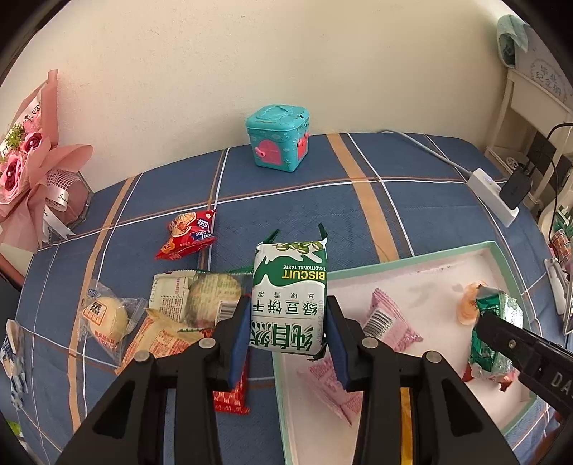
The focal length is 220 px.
To slide the orange-print pack seen at x=161, y=342 toward the centre of the photo, which side of it should I push, right or left?
1: left
2: right
1
Does a leftward nudge carry the orange-print pack seen at x=161, y=342 away from the centre or toward the centre of the image?
1: away from the centre
2: toward the centre
1
Rebuilding this photo as paper cutout layers, should the green-and-white biscuit pack seen at x=289, y=297 be placed in front of the pale cake pack seen at x=201, y=297?
1: yes
2: no
1
Does `assert z(the green-and-white biscuit pack seen at x=289, y=297) <= z(the pale cake pack seen at x=201, y=297)` pass, with z the distance along the camera's optical axis?
1: no
2: yes
2
